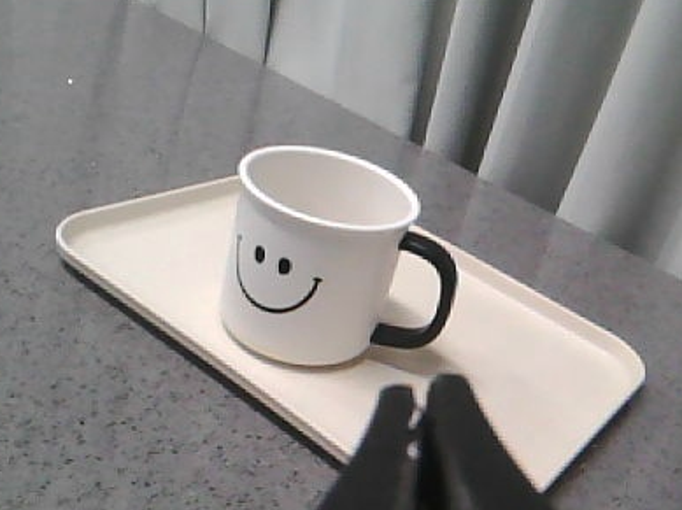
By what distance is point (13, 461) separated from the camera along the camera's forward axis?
0.367 metres

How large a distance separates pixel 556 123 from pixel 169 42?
0.406 meters

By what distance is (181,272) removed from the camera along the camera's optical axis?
0.513 m

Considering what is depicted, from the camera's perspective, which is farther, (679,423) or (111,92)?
(111,92)

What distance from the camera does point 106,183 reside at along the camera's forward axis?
59.7 cm

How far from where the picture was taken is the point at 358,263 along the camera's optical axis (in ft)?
1.371

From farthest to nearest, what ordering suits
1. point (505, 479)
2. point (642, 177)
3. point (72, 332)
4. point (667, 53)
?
1. point (642, 177)
2. point (667, 53)
3. point (72, 332)
4. point (505, 479)

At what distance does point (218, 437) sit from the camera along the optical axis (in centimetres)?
40.2

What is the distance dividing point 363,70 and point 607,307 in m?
0.348

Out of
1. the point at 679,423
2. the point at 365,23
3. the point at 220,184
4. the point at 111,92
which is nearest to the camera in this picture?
the point at 679,423

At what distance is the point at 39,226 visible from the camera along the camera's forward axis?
53.0 cm

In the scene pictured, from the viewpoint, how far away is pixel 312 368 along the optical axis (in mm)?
454

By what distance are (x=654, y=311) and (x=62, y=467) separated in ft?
1.359

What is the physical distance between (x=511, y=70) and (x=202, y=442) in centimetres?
49.6

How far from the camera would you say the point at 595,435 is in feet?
1.451

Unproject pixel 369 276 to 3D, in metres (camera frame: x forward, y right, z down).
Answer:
(0.427, 0.014, 0.010)

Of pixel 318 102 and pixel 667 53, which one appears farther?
pixel 318 102

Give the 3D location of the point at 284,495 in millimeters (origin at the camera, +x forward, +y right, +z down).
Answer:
(379, -23, 102)

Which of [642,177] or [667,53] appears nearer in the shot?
[667,53]

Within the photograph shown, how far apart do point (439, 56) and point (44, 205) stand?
0.390 metres

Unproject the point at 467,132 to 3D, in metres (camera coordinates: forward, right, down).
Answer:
(0.791, 0.117, -0.114)

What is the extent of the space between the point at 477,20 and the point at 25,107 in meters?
0.372

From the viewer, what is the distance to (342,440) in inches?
16.18
